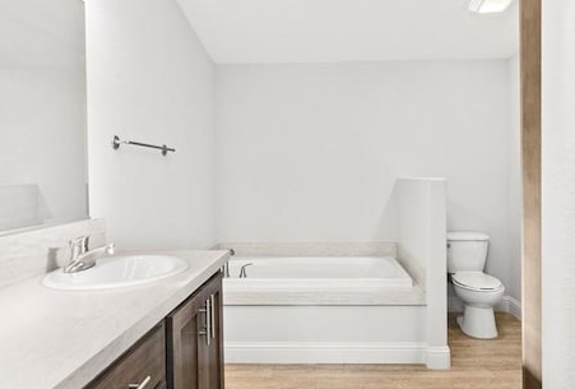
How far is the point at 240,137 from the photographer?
3.75m

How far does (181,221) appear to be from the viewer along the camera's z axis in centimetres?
289

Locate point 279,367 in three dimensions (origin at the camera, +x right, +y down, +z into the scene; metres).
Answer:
(-0.04, 1.10, 2.61)

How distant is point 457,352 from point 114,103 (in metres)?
2.64

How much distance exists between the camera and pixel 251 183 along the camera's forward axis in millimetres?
3749

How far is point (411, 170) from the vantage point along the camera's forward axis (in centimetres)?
359

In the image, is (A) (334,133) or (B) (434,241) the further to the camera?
(A) (334,133)

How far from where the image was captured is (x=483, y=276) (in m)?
3.11

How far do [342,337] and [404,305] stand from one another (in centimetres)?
46

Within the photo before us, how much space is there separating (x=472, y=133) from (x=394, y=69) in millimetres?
917

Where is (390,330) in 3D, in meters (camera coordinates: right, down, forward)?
(0.68, 0.89, 2.63)

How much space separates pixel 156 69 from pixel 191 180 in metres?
0.92

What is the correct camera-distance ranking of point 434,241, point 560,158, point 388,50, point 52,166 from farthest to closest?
1. point 388,50
2. point 434,241
3. point 52,166
4. point 560,158

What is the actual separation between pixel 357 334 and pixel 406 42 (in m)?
2.34

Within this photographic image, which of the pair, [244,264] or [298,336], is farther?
[244,264]

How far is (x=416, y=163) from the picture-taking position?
3.59 metres

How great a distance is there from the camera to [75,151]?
174cm

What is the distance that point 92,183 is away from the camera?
1854 millimetres

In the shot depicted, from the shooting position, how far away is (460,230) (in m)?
3.55

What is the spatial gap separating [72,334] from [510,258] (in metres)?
3.55

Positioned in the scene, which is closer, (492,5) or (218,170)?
(492,5)

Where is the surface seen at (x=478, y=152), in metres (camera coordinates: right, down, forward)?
(1.75, -0.39, 3.53)

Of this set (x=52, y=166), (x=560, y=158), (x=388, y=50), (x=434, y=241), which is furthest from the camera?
(x=388, y=50)
